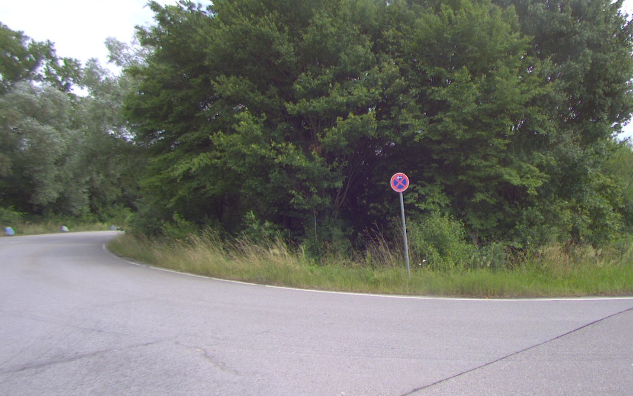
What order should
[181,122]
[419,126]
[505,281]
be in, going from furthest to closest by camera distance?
[181,122]
[419,126]
[505,281]

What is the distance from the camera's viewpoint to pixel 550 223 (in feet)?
38.7

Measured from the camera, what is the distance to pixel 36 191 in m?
40.7

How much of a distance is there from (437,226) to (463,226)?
233 cm

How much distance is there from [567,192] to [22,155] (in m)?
42.2

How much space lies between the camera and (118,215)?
2155 inches

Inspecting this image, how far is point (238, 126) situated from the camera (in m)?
13.1

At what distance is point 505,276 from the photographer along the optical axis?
28.5 feet

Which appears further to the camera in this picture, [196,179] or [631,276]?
[196,179]

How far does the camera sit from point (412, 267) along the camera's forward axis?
10247 millimetres

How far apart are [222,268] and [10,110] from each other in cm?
3636

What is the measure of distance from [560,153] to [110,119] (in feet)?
75.8

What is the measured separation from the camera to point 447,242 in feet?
34.9

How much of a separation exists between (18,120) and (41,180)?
5092mm

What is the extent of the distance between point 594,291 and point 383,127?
691 centimetres

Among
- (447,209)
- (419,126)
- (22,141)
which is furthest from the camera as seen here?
(22,141)

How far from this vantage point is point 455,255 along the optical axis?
33.9ft

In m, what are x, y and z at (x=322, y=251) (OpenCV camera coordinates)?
(0.19, 1.63, 13.60)

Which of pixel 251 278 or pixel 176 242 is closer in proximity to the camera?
pixel 251 278

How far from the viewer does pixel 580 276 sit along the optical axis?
357 inches

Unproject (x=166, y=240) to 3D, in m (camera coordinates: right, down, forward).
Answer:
(-5.24, 1.45, 15.47)

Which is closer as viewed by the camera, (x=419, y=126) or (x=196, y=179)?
(x=419, y=126)

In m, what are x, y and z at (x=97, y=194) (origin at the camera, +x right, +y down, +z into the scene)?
(-26.43, -0.35, 54.21)
